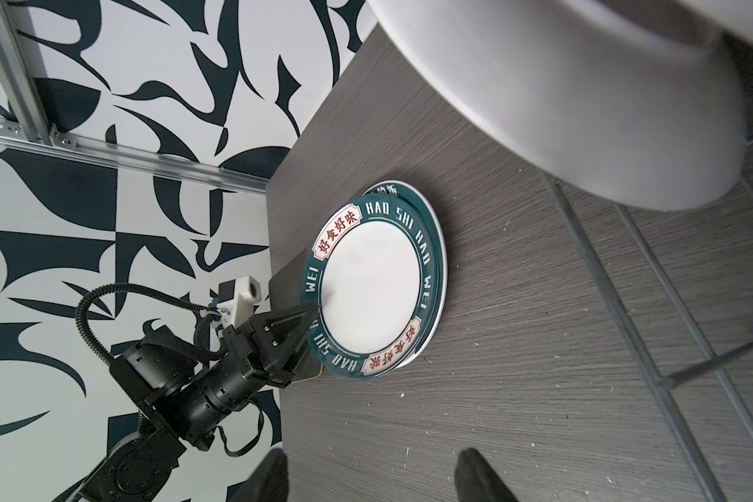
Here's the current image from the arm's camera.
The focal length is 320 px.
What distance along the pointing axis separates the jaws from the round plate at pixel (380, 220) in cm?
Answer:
around 30.7 centimetres
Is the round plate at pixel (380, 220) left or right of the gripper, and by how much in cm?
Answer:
right 1.1 centimetres
